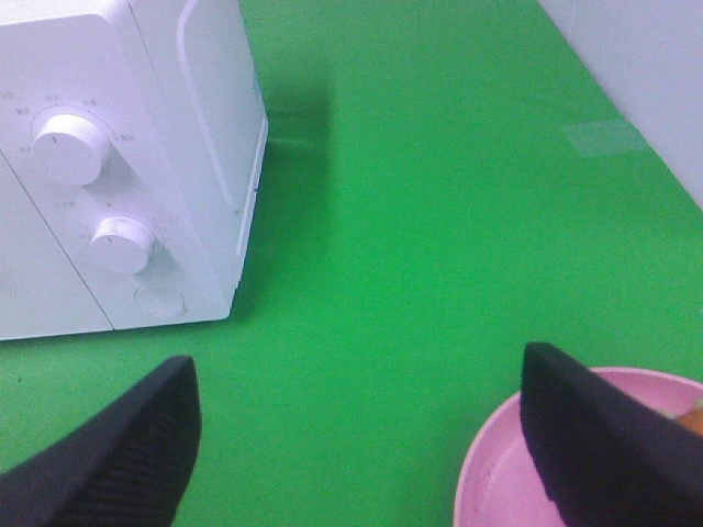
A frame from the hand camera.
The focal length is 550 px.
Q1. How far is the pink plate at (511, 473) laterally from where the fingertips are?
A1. 9.7 cm right or so.

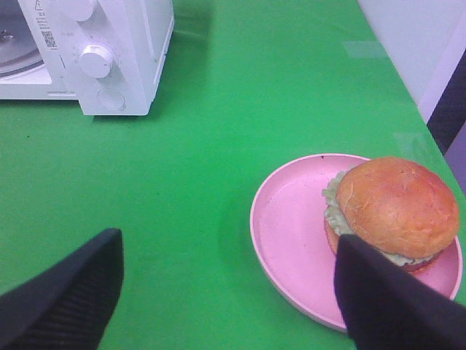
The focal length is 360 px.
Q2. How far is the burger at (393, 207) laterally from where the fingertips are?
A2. 14.3 cm right or so.

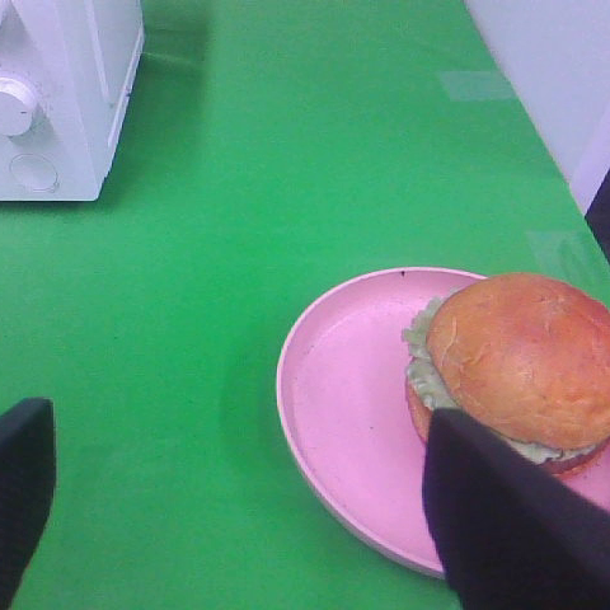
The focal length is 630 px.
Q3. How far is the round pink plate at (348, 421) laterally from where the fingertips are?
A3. 6.9 cm right or so.

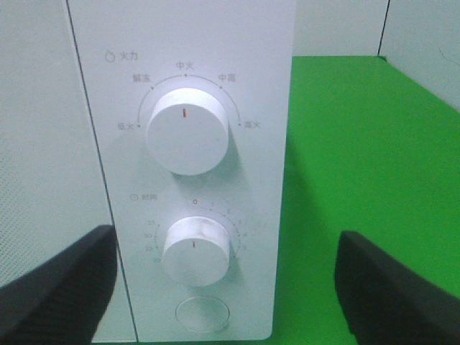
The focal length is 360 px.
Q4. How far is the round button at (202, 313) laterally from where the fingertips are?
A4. 1.7 cm left or so.

